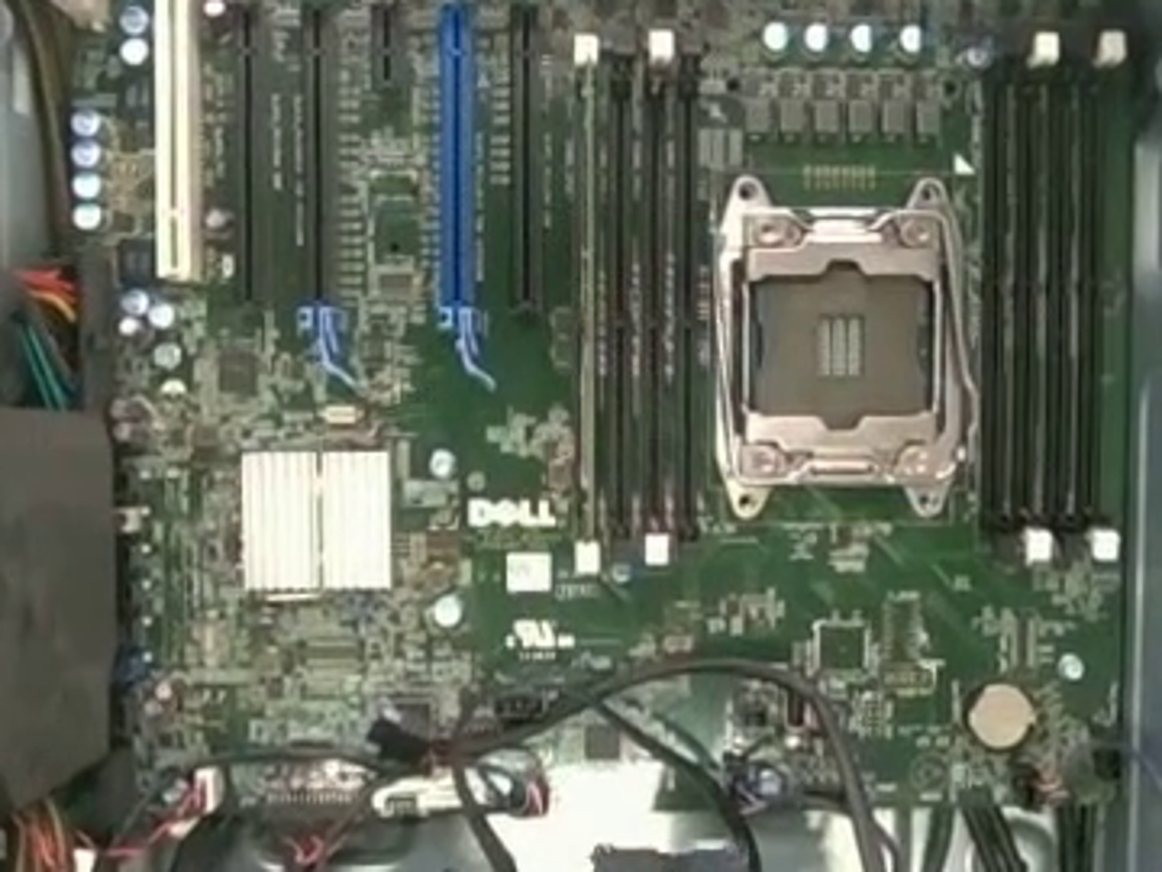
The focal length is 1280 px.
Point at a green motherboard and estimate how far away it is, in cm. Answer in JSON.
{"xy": [608, 259], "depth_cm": 39.1}
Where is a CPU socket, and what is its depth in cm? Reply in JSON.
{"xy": [837, 301], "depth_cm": 39.4}
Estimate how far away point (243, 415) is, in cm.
39.1
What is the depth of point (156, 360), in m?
0.387
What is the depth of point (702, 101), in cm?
39.2
